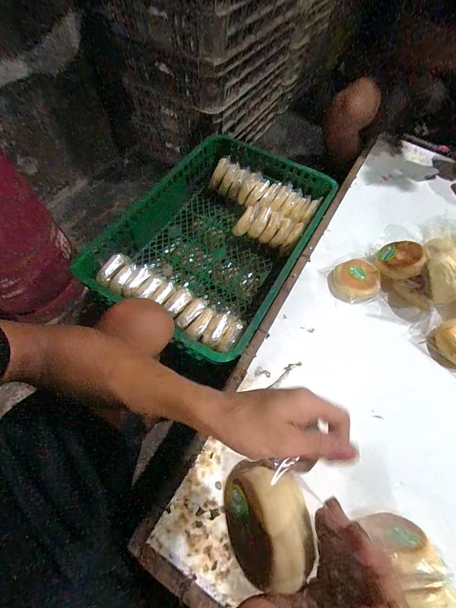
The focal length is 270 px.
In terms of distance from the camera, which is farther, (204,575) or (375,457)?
(375,457)

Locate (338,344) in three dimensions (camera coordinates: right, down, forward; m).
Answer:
(0.216, 0.080, 0.526)

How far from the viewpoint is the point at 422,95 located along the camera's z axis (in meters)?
0.726

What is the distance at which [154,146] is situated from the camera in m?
0.470

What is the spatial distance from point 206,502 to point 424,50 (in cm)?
106.1

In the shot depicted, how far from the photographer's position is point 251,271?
2.562 ft

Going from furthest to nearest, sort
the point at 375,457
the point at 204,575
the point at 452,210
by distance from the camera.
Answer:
the point at 452,210, the point at 375,457, the point at 204,575

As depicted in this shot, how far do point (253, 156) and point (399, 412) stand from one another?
0.802 metres

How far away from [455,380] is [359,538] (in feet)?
1.571

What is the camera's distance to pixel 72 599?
12.45 inches

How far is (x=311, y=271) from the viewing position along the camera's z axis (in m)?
0.586

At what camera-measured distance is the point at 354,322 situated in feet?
1.784

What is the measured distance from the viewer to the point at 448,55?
2.152 feet

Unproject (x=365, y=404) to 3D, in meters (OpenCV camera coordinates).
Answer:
(0.242, 0.178, 0.474)

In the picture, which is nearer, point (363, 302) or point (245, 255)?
point (363, 302)

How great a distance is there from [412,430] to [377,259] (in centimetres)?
33.2

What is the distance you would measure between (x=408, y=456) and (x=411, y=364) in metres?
0.161

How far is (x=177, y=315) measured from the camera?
596 millimetres

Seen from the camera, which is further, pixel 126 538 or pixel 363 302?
pixel 363 302

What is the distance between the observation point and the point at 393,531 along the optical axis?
13.99 inches

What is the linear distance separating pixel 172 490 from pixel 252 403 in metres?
0.284

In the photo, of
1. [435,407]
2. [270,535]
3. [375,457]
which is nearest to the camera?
[270,535]

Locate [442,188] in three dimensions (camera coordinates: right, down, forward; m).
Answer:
(0.586, -0.315, 0.736)
